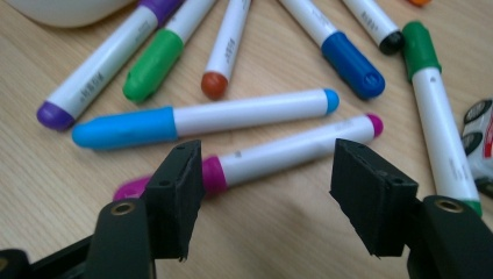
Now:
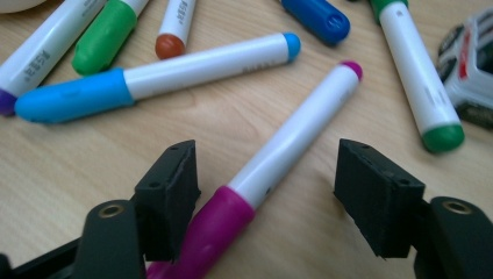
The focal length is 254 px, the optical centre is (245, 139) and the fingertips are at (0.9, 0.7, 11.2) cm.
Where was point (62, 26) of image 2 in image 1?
[117, 49]
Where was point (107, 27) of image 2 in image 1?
[157, 57]
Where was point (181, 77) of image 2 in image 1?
[225, 119]
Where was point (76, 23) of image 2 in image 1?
[129, 47]
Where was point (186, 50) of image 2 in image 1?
[228, 86]
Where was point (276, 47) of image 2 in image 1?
[316, 102]
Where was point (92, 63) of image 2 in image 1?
[141, 90]
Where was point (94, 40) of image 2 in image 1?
[145, 69]
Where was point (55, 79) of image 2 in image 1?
[104, 98]
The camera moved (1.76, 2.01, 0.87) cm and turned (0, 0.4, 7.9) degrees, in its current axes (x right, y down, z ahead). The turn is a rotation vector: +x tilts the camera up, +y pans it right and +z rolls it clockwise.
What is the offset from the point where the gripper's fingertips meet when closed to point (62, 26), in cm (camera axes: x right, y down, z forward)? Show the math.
In image 1: (117, 49)
Lens distortion: small
Without the rotation = (117, 49) rotated by (0, -0.4, -7.9) degrees = (104, 67)
Disparity in x = 104 − 62 = 42 px
Pixels from centre = 104 − 245 = -141 px
Depth = (focal length × move right − pixels from centre × move ahead) ÷ disparity = (254 × 1.76 − (-141) × 0.87) ÷ 42 = (447.04 − (-122.67)) ÷ 42 = 569.71 ÷ 42 = 13.6 cm
Right of the camera ≈ -10.0 cm
Down from the camera ≈ -6.2 cm
From the fingertips = (right, down, depth) − fingertips = (-10.0, -6.2, 13.6) − (0.9, 0.7, 11.2) = (-10.9, -6.9, 2.4) cm
Between the fingers? no
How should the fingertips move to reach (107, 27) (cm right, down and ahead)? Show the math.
In image 1: (157, 57)
Lens distortion: small
Without the rotation = (157, 57) rotated by (0, -0.4, -7.9) degrees = (145, 70)
Disparity in y = 70 − 27 = 43 px
Pixels from centre = 70 − 139 = -69 px
Depth = (focal length × move down − pixels from centre × move ahead) ÷ disparity = (254 × 2.01 − (-69) × 0.87) ÷ 43 = (510.54 − (-60.03)) ÷ 43 = 570.57 ÷ 43 = 13.3 cm
Right of the camera ≈ -7.3 cm
Down from the camera ≈ -6.0 cm
From the fingertips = (right, down, depth) − fingertips = (-7.3, -6.0, 13.3) − (0.9, 0.7, 11.2) = (-8.2, -6.7, 2.1) cm
Between the fingers? no
